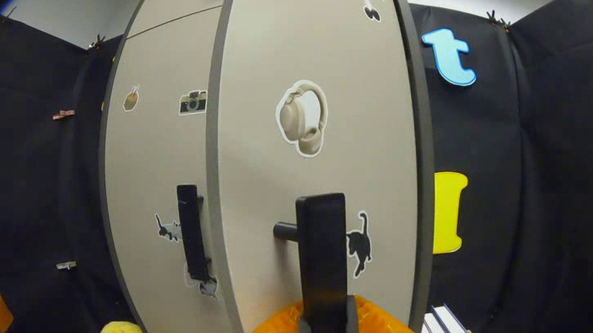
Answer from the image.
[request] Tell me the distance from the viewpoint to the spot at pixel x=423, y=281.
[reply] About 26.5 cm from the camera.
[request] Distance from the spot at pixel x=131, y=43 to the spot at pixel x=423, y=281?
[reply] About 65.7 cm apart.
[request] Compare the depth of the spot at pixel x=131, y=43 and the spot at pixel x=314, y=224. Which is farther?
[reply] The spot at pixel x=131, y=43, I'd say.
